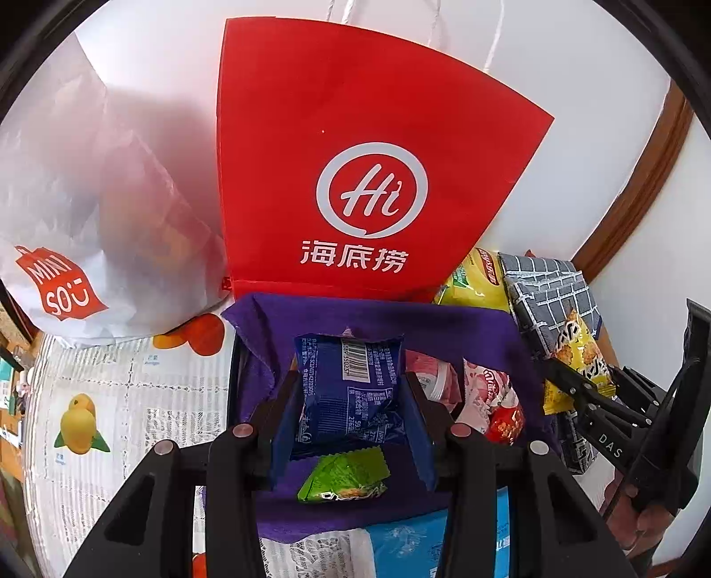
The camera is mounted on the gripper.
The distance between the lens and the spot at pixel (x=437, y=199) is 0.196 meters.
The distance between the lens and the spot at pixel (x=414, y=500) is 0.183 meters.
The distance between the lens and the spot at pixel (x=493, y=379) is 0.271 meters.
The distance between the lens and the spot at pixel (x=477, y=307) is 0.321 meters.
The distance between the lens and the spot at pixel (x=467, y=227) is 0.222 meters.
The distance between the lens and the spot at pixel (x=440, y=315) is 0.306 meters.
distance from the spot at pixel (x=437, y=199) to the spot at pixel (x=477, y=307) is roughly 0.176 meters
